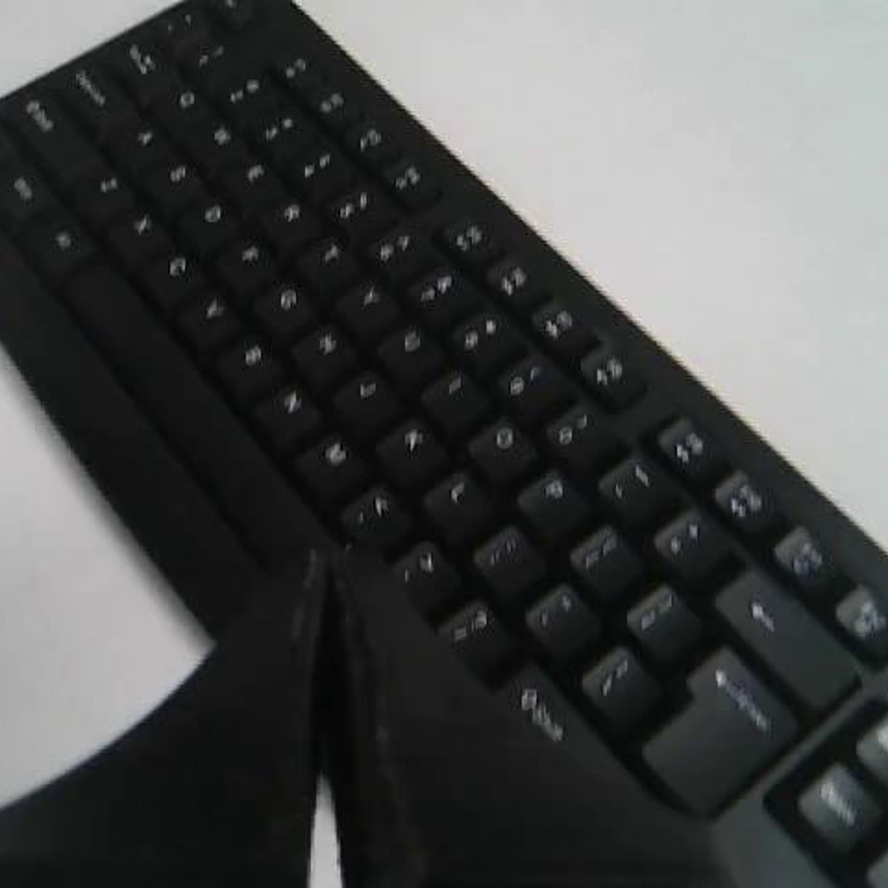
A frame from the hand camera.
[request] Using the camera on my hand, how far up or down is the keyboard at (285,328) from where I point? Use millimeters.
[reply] Shift 4mm up to line up.
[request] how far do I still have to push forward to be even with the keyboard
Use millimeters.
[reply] 147mm forward.
